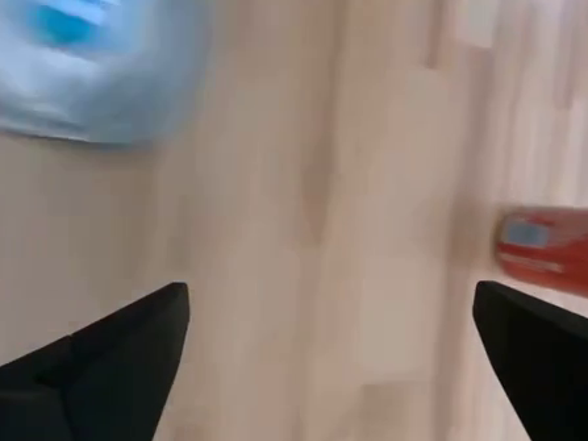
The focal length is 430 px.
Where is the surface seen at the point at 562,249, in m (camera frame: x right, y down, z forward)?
(0.190, 0.021, 0.298)

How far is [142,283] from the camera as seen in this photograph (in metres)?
0.223

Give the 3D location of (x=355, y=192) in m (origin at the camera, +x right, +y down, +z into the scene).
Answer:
(0.044, -0.020, 0.305)

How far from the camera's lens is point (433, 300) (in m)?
0.339

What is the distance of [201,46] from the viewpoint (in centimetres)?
25.8

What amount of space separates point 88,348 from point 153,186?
17.6cm

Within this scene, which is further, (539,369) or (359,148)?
(359,148)

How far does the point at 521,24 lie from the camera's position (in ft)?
1.141

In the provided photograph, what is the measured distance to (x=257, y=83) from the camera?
0.895ft

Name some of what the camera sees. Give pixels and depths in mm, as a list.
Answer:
- blurred blue-and-silver can [70,63]: 204 mm

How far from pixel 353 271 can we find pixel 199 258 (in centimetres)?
11.1

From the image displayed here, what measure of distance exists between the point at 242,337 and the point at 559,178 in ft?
1.022

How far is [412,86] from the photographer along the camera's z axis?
31.5cm

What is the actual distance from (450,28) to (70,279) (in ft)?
1.015

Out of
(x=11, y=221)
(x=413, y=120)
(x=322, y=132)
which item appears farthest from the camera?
(x=413, y=120)

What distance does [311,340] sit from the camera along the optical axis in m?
0.301

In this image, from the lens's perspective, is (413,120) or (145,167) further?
(413,120)

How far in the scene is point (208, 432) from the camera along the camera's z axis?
279mm
